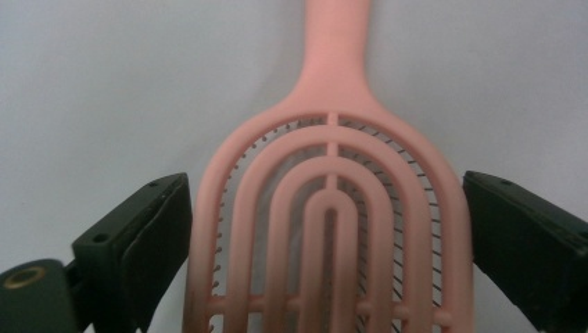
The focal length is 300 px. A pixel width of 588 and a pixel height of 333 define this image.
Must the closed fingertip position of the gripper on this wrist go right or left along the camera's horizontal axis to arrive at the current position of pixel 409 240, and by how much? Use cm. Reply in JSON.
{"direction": "right", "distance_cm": 2.0}

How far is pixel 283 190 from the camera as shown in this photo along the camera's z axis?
8.0cm

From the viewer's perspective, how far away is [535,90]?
0.12 meters

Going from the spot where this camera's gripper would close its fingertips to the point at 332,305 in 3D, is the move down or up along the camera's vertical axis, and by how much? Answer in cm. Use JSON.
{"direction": "down", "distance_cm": 2.5}

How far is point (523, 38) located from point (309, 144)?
0.337ft

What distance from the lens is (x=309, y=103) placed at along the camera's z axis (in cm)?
9.1

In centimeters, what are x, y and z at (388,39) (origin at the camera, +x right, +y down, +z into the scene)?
(3.8, -5.1, 12.1)

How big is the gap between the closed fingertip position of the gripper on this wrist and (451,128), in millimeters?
56

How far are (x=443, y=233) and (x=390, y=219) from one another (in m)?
0.01

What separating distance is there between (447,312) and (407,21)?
10.7 centimetres

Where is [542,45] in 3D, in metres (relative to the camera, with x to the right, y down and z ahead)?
(0.098, -0.048, 0.118)

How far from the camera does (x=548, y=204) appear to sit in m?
0.07

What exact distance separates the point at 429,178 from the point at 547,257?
0.094ft

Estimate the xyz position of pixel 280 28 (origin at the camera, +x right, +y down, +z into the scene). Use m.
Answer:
(-0.006, -0.057, 0.124)

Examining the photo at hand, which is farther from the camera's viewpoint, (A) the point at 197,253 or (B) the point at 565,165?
(B) the point at 565,165

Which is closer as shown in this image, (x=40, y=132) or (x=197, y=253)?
(x=197, y=253)

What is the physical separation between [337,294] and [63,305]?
53 millimetres

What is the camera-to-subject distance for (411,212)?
0.08 metres

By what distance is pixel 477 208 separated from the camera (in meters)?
0.08

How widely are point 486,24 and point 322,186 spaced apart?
0.330ft

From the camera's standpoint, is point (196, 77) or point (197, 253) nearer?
point (197, 253)

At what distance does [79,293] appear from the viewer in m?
0.06

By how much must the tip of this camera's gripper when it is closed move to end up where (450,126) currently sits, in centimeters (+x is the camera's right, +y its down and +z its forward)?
(5.1, -2.3, 0.4)

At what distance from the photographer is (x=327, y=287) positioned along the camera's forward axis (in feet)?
0.24

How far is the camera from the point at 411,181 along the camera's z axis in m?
0.08
